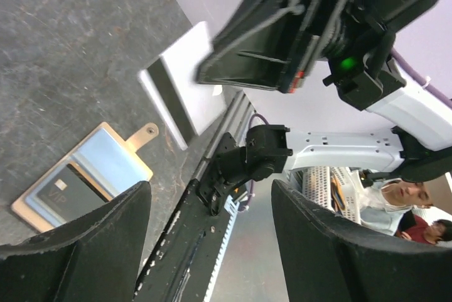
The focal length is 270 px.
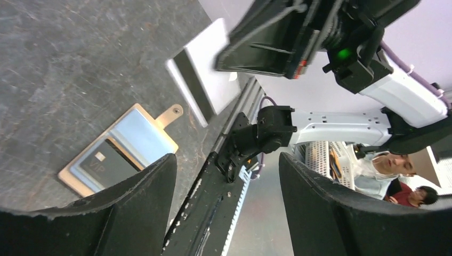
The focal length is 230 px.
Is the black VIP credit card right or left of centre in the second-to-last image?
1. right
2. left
2
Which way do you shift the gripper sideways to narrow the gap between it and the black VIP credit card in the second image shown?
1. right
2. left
2
